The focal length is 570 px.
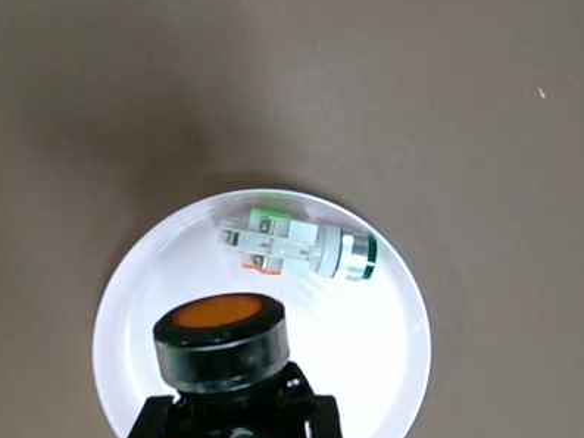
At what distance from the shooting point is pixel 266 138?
0.312 m

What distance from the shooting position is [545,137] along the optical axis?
32.1cm

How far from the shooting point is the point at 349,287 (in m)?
0.321

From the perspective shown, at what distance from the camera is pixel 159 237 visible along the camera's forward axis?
0.990 feet

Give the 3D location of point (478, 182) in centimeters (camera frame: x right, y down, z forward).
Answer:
(10.5, -2.0, 32.2)

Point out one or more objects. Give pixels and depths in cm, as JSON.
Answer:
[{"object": "plate", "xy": [384, 356], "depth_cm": 32.4}, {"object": "switch", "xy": [222, 341], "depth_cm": 14.2}]

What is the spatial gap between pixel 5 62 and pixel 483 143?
264 millimetres

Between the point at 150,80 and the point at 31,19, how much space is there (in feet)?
0.229

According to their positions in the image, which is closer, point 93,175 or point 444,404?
point 93,175

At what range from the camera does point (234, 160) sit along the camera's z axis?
313 millimetres

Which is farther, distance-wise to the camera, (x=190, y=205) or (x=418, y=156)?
(x=418, y=156)

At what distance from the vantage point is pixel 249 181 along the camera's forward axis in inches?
12.39

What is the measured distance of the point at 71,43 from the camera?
0.300 m

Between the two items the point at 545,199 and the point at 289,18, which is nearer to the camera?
the point at 289,18

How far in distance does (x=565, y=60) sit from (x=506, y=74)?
0.111ft

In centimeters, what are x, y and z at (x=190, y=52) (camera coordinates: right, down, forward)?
(-5.5, -9.0, 30.4)

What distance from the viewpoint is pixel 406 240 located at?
324 millimetres

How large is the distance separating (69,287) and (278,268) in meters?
0.122
